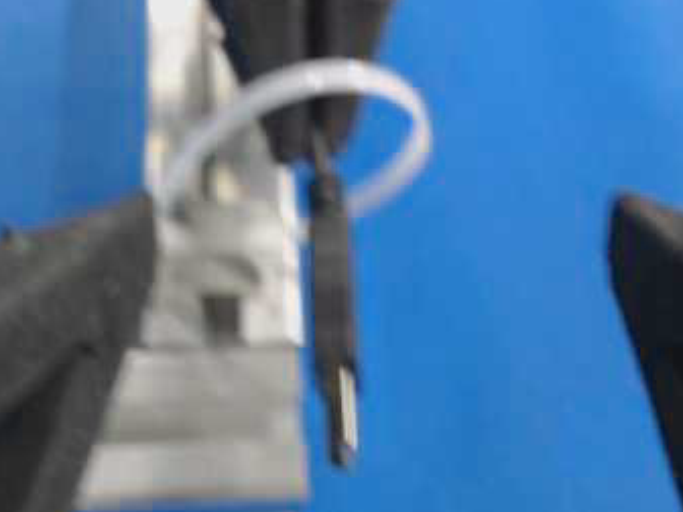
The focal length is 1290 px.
Check which of the spot at pixel (621, 126) and the plug at (336, 370) is farther from the camera.
Answer: The spot at pixel (621, 126).
How much distance separates the camera from the spot at pixel (159, 110)? No need to be exact. Don't use digits.
Answer: Two hundred sixty-eight millimetres.
Of the spot at pixel (11, 82) and the spot at pixel (259, 478), which lies nearer to the camera?
Answer: The spot at pixel (259, 478).
Estimate, in the real 3D scene, the distance from the spot at pixel (621, 126) to the spot at pixel (159, 110). No need to be exact. Don't use digits.
Answer: One hundred seventeen millimetres.
Which has the larger distance to the camera, the spot at pixel (299, 415) or the spot at pixel (423, 13)?
Answer: The spot at pixel (423, 13).
